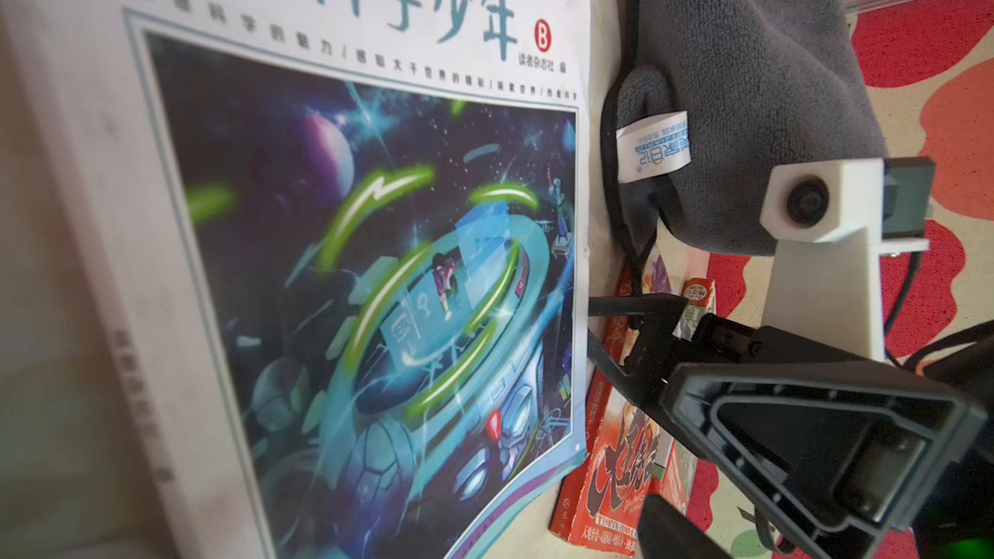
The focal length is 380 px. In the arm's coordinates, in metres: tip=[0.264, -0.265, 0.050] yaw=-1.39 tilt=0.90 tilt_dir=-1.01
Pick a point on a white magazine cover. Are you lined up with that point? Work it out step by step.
White magazine cover: pixel (317, 134)
Spot straight below the gripper: (381, 463)
Offset right in the image ≈ -0.019 m
Offset up in the image ≈ 0.084 m
Image right, in the arm's axes = (cos(yaw), sin(yaw)) = (cos(-1.39), sin(-1.39)) = (0.180, -0.984)
Image up, in the arm's axes = (-sin(yaw), cos(yaw)) = (0.984, 0.180)
Move = offset right × image right + offset up × image up = -0.019 × (0.180, -0.984) + 0.084 × (0.984, 0.180) = (0.079, 0.034) m
New position = tip + move = (0.264, -0.265) + (0.079, 0.034) = (0.343, -0.231) m
Length of the move = √(0.079² + 0.034²) = 0.086 m
Lined up (within 0.02 m)? 0.086 ≥ 0.02, so no
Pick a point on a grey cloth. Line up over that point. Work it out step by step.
Grey cloth: pixel (742, 56)
Spot straight below the gripper: (381, 463)
Offset right in the image ≈ 0.186 m
Offset up in the image ≈ 0.144 m
Image right, in the arm's axes = (cos(yaw), sin(yaw)) = (cos(-1.39), sin(-1.39)) = (0.180, -0.984)
Image up, in the arm's axes = (-sin(yaw), cos(yaw)) = (0.984, 0.180)
Move = offset right × image right + offset up × image up = 0.186 × (0.180, -0.984) + 0.144 × (0.984, 0.180) = (0.175, -0.157) m
New position = tip + move = (0.264, -0.265) + (0.175, -0.157) = (0.439, -0.422) m
Length of the move = √(0.175² + (-0.157)²) = 0.235 m
Lined up before moving (within 0.02 m)? 0.235 ≥ 0.02, so no
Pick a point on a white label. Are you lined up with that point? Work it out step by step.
White label: pixel (652, 141)
Spot straight below the gripper: (381, 463)
Offset right in the image ≈ 0.169 m
Offset up in the image ≈ 0.108 m
Image right, in the arm's axes = (cos(yaw), sin(yaw)) = (cos(-1.39), sin(-1.39)) = (0.180, -0.984)
Image up, in the arm's axes = (-sin(yaw), cos(yaw)) = (0.984, 0.180)
Move = offset right × image right + offset up × image up = 0.169 × (0.180, -0.984) + 0.108 × (0.984, 0.180) = (0.137, -0.147) m
New position = tip + move = (0.264, -0.265) + (0.137, -0.147) = (0.401, -0.412) m
Length of the move = √(0.137² + (-0.147)²) = 0.201 m
Lined up (within 0.02 m)? 0.201 ≥ 0.02, so no
